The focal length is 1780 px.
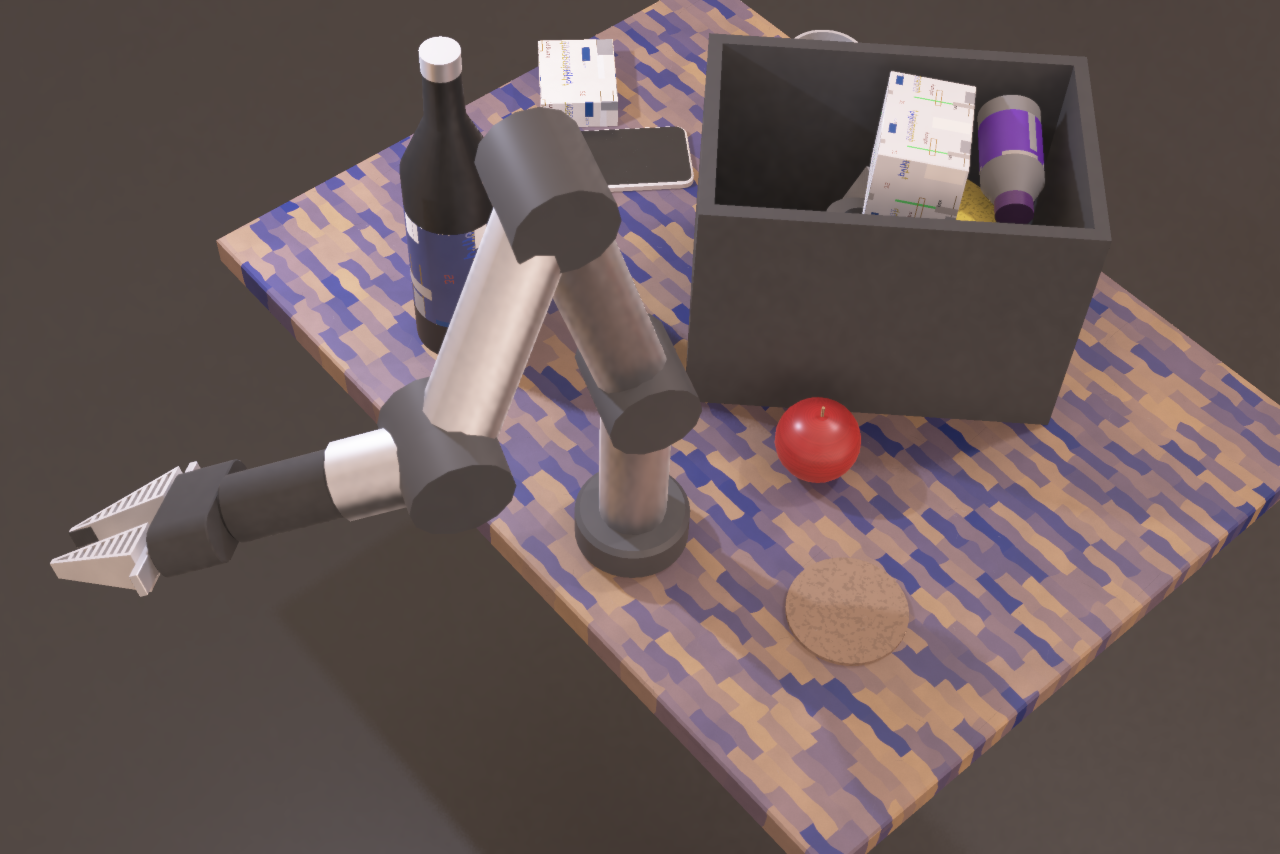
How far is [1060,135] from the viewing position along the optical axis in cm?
144.0

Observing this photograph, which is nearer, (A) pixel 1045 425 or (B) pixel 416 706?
(A) pixel 1045 425

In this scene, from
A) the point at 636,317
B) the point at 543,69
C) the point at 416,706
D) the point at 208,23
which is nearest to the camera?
the point at 636,317

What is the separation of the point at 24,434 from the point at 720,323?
130.3cm

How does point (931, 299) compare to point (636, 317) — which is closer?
point (636, 317)

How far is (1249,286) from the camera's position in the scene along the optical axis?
2.573 m

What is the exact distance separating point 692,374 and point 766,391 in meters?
0.063

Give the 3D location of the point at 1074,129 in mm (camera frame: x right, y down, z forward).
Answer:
(339, -232, 1389)

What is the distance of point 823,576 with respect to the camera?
136.7 cm

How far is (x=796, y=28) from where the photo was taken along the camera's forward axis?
2.888m

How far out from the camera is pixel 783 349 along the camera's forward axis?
4.630 ft

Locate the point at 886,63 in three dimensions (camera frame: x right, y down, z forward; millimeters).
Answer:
(196, -289, 1417)

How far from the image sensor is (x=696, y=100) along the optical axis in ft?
5.550

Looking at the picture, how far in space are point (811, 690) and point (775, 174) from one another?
460 millimetres

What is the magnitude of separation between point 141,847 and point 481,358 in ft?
3.849

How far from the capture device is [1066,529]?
4.607ft

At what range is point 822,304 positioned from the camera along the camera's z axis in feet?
4.482
